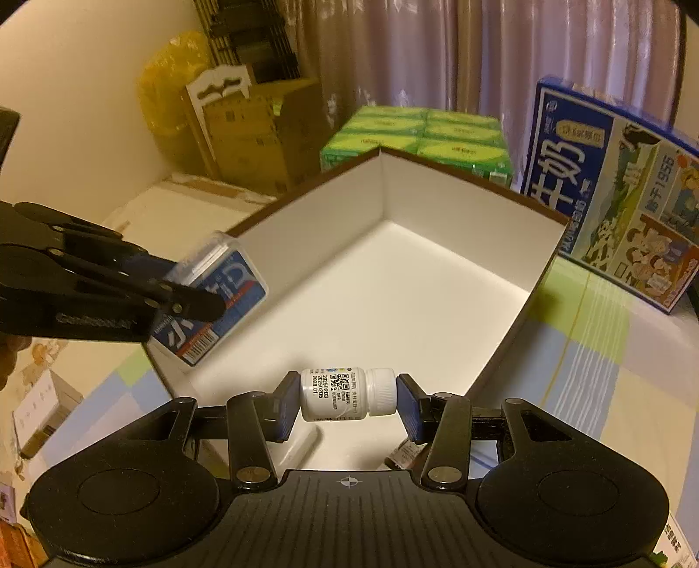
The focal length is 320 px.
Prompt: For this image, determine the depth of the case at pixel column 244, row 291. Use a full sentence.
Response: The distance between the lens and the case at pixel column 244, row 291 is 21.0 cm.

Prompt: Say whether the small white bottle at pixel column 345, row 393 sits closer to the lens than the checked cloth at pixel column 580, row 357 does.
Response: Yes

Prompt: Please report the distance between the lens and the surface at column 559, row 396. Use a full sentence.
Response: From where the picture was taken, the surface at column 559, row 396 is about 26.8 cm away.

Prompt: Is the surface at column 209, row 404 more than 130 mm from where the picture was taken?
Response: Yes

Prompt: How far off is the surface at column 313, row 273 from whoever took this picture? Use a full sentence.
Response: Seen from the camera, the surface at column 313, row 273 lies at a depth of 40.7 cm.

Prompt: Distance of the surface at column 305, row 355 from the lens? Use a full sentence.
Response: Seen from the camera, the surface at column 305, row 355 lies at a depth of 33.4 cm.

